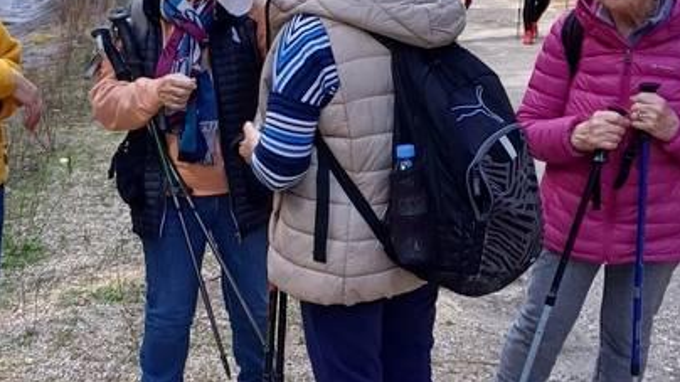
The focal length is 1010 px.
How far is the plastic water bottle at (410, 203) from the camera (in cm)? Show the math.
Edges: (402, 143), (410, 272)
Real span: about 30.9 cm
Span in the image = sqrt((410 - 402)^2 + (272 - 143)^2) = 129 px
Distance from the camera = focal length * real span / span in the image = 1010 * 30.9 / 129 = 241.9 cm
